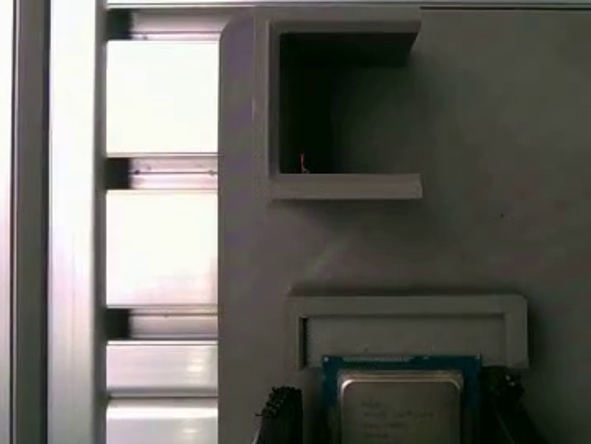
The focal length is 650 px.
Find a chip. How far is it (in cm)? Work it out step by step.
Position in the image: (401, 441)
Endpoints: (328, 433), (472, 433)
Apparent size = 472 - 328 = 144 px
True size: about 3.4 cm
Depth = focal length * true size / apparent size = 650 * 3.4 / 144 = 15.3 cm
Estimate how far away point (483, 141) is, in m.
0.168
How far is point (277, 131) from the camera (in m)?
0.130
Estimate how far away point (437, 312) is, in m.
0.155
